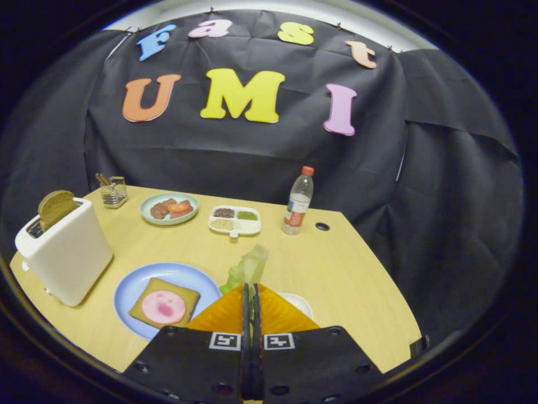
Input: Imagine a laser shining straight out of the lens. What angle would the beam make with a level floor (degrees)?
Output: 24
